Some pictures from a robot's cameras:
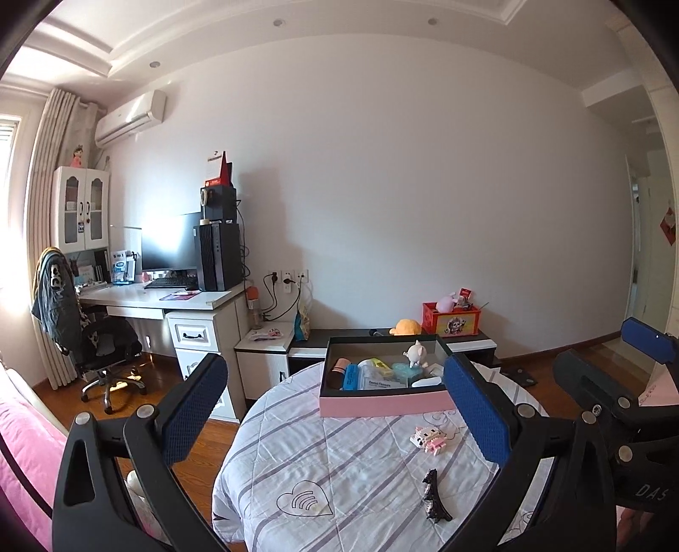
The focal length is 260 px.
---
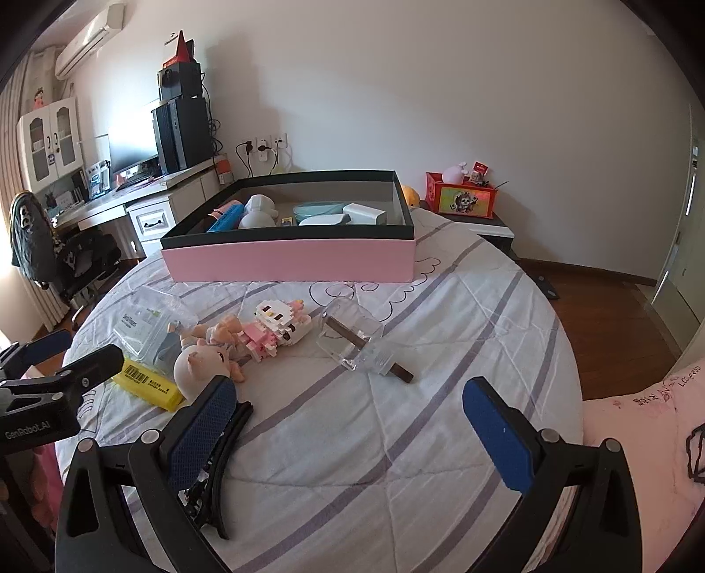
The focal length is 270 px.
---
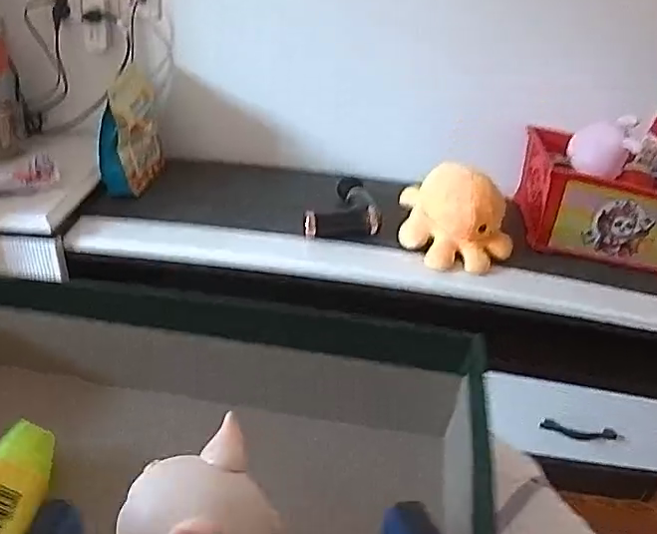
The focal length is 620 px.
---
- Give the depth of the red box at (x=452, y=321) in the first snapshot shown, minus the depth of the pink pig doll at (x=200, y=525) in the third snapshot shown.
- 1.29 m.
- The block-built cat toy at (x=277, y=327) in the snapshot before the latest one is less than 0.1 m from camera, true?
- No.
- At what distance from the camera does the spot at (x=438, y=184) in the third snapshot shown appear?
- 0.98 m.
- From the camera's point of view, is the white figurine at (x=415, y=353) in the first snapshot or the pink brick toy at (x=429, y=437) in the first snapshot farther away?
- The white figurine.
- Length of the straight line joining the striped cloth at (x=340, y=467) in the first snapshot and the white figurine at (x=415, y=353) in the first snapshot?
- 0.29 m.
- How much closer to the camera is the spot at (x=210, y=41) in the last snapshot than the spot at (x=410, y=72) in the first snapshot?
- 0.23 m.
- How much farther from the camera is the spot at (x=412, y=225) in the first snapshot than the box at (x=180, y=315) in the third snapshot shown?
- 1.31 m.
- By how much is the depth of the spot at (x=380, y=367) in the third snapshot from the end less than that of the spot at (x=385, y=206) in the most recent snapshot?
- 0.62 m.
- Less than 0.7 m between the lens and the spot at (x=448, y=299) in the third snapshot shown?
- No.
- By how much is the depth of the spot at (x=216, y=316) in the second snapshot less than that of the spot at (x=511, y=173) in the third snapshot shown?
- 0.99 m.
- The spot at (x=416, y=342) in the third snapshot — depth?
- 0.23 m.
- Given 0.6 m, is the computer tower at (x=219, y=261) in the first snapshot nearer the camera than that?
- No.
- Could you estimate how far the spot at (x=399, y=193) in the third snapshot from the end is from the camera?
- 1.53 m.
